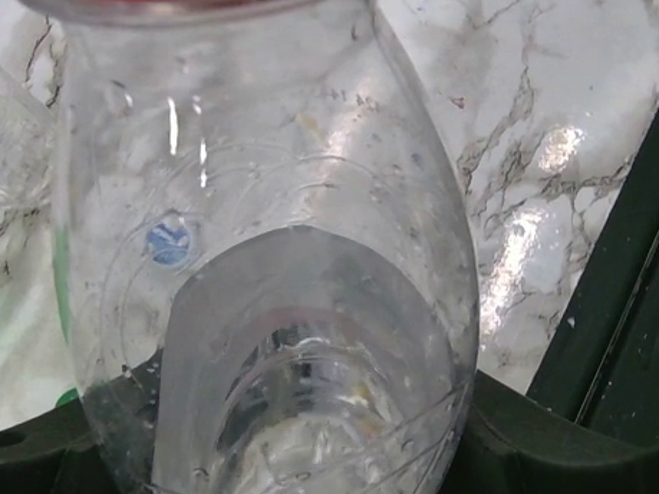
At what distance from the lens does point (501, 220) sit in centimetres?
32.4

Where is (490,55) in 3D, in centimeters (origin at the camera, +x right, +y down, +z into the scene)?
(9.8, -11.6, 34.3)

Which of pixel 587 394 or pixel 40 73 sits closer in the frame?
pixel 587 394

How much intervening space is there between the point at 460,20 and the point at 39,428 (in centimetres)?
33.6

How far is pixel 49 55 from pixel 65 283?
5.43 inches

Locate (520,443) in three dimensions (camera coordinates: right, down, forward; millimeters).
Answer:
(24, 25, 71)

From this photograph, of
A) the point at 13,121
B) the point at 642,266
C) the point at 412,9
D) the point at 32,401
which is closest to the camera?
the point at 13,121

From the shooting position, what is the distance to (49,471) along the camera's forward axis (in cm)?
6.3

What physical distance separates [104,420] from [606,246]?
312mm

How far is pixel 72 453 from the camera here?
6.9cm

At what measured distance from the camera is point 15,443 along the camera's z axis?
0.073 m

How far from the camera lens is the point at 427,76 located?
33.9 cm

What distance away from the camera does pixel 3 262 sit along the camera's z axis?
1.026 feet

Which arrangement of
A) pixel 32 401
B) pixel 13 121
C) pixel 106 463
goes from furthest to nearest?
1. pixel 32 401
2. pixel 13 121
3. pixel 106 463

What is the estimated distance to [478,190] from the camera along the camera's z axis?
32.7cm

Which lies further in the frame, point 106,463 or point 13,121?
point 13,121

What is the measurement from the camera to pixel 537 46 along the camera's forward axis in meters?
0.344

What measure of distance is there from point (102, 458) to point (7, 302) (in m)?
0.275

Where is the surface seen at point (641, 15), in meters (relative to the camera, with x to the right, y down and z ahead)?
(0.195, -0.145, 0.350)

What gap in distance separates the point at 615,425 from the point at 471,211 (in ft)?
0.469

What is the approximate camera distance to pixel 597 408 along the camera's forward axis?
30.7 centimetres

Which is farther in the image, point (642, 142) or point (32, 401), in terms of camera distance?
point (642, 142)

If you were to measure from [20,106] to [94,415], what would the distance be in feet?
0.747
